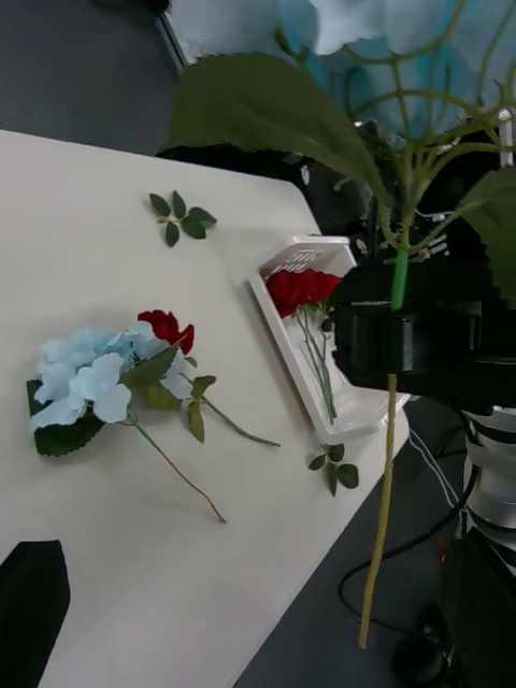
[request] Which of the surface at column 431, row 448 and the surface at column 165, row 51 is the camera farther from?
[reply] the surface at column 431, row 448
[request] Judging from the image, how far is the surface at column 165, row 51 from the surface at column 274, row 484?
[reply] 2592mm
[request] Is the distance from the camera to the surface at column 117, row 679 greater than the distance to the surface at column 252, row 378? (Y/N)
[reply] N
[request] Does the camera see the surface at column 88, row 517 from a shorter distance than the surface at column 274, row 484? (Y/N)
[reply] Y
